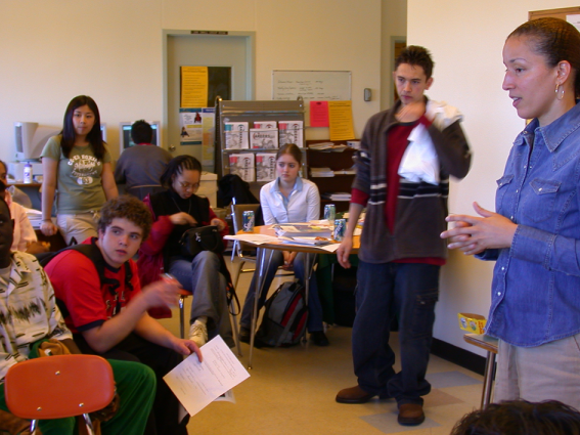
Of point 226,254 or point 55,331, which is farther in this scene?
point 226,254

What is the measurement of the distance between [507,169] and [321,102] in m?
6.76

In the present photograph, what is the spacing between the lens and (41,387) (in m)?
2.07

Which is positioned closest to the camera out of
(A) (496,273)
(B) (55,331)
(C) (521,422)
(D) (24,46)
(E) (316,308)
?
(C) (521,422)

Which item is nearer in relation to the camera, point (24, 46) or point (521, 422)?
point (521, 422)

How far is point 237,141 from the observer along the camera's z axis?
25.7 ft

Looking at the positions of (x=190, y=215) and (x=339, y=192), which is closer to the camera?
(x=190, y=215)

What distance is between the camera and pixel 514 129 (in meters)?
3.56

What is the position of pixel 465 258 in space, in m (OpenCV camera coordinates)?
(1.05, 0.24, 3.98)

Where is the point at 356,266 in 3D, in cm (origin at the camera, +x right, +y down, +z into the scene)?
(47, 35, 476)

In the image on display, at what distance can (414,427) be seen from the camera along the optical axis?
3214 millimetres

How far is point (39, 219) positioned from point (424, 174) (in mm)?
3080

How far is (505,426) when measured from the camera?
0.72 meters

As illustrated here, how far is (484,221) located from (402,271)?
160cm

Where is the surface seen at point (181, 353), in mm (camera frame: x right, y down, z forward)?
(-418, 525, 2607)

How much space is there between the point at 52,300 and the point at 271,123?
5770 mm

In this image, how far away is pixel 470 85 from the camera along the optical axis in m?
3.89

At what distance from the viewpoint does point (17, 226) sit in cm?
398

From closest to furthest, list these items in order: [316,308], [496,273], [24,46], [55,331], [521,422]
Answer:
[521,422] → [496,273] → [55,331] → [316,308] → [24,46]

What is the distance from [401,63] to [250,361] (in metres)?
2.08

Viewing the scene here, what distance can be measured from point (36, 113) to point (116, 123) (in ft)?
2.83

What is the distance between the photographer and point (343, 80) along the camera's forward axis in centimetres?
844

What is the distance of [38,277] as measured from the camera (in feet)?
7.89
